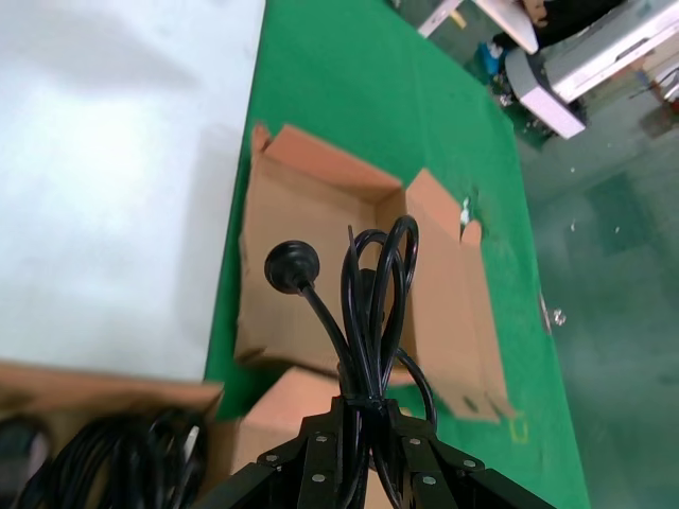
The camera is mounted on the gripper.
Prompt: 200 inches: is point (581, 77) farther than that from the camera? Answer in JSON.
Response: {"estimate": false}

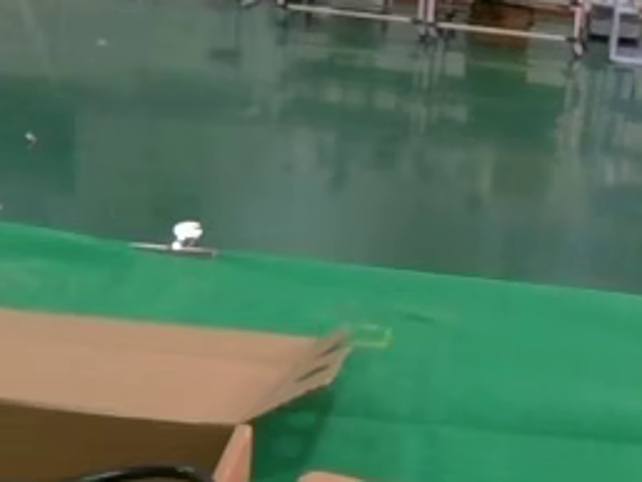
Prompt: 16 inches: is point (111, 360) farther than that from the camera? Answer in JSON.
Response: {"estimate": true}

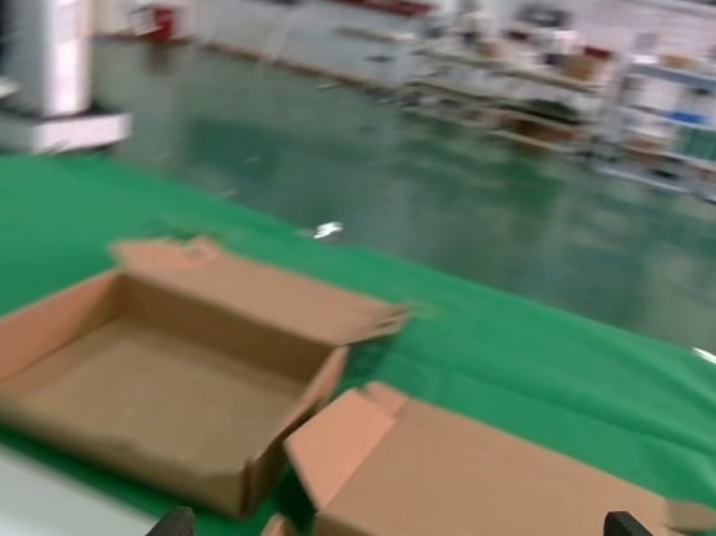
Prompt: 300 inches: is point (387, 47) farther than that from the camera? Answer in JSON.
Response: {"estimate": false}

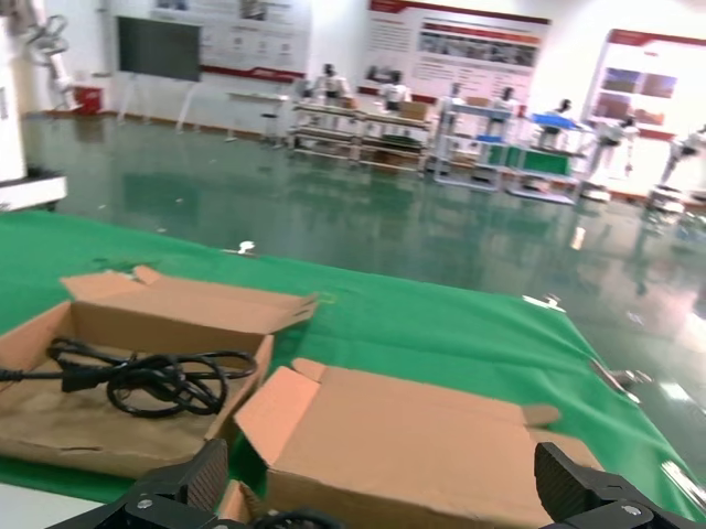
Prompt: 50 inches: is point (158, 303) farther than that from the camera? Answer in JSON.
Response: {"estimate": false}

